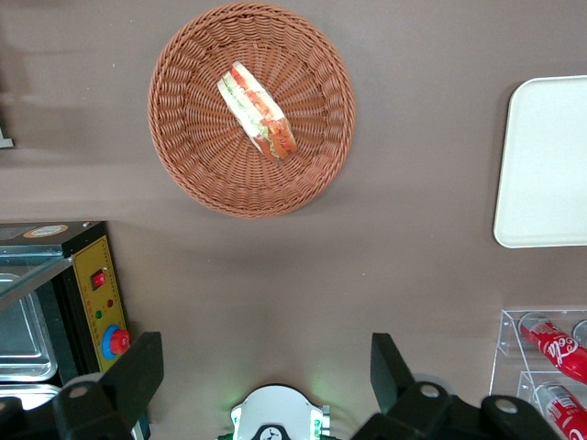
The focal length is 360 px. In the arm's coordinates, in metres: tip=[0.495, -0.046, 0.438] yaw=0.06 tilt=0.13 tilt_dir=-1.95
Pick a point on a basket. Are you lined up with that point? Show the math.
Basket: at (187, 157)
Going straight down, the gripper lands at: (301, 185)
Offset right in the picture ≈ -0.177 m
Offset up in the picture ≈ 0.043 m
Picture right, in the arm's axes = (cos(yaw), sin(yaw)) = (cos(0.06), sin(0.06)) = (0.998, 0.060)
Picture up, in the arm's axes = (-sin(yaw), cos(yaw)) = (-0.060, 0.998)
Move = offset right · picture right + offset up · picture up = -0.177 · (0.998, 0.060) + 0.043 · (-0.060, 0.998) = (-0.179, 0.032) m
New position = tip + move = (0.495, -0.046) + (-0.179, 0.032) = (0.316, -0.014) m
Distance to move = √((-0.179)² + 0.032²) = 0.182 m
Lined up (within 0.02 m)? 0.182 ≥ 0.02, so no
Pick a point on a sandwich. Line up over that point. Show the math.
Sandwich: at (257, 112)
Going straight down, the gripper lands at: (301, 185)
Offset right in the picture ≈ -0.052 m
Offset up in the picture ≈ 0.106 m
Picture right, in the arm's axes = (cos(yaw), sin(yaw)) = (cos(0.06), sin(0.06)) = (0.998, 0.060)
Picture up, in the arm's axes = (-sin(yaw), cos(yaw)) = (-0.060, 0.998)
Move = offset right · picture right + offset up · picture up = -0.052 · (0.998, 0.060) + 0.106 · (-0.060, 0.998) = (-0.058, 0.103) m
New position = tip + move = (0.495, -0.046) + (-0.058, 0.103) = (0.437, 0.057) m
Distance to move = √((-0.058)² + 0.103²) = 0.118 m
Lined up already (within 0.02 m)? 0.118 ≥ 0.02, so no
